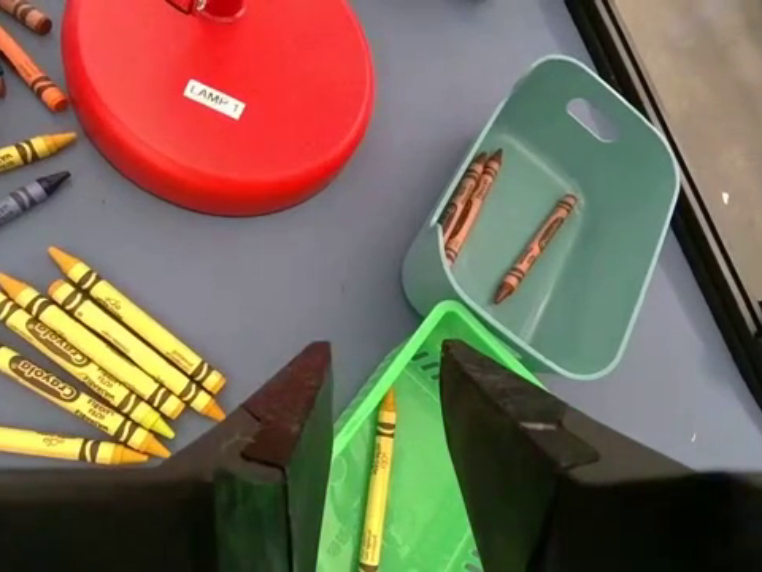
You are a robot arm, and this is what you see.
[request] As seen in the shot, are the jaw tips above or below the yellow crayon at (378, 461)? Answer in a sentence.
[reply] In the shot, the jaw tips are above the yellow crayon at (378, 461).
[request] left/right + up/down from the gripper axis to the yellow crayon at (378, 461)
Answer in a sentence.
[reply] Aligning the claw with the yellow crayon at (378, 461) in the gripper's own frame takes 0.6 centimetres right and 10.2 centimetres down.
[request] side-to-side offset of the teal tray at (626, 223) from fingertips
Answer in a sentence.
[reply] The lateral shift required before the jaws line up with the teal tray at (626, 223) is 14.9 centimetres right.
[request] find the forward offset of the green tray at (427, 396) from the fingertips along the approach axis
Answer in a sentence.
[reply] The forward distance from the fingertips along the gripper's axis to the green tray at (427, 396) is 12.8 centimetres.
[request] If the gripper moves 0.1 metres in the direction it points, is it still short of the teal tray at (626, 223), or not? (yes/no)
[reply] Yes.
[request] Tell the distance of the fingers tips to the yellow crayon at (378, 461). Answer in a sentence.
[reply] Measured at the fingertips, my distance to the yellow crayon at (378, 461) is 14.1 centimetres.
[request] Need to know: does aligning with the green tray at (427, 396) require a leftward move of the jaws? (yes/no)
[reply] No.
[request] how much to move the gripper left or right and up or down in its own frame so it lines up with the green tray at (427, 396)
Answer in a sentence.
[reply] The sideways and vertical offset from the gripper's axis to the green tray at (427, 396) is 3.2 centimetres right and 8.7 centimetres down.
